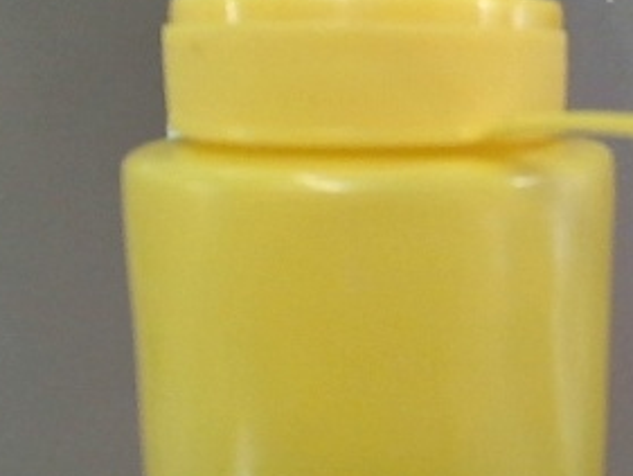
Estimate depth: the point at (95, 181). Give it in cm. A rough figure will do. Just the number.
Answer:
51
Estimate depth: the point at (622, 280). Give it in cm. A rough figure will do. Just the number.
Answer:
38
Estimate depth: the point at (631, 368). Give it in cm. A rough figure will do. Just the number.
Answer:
37
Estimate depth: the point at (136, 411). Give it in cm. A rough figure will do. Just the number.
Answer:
48
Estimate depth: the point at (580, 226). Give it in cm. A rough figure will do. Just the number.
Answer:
17
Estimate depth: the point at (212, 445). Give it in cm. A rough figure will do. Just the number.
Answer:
8
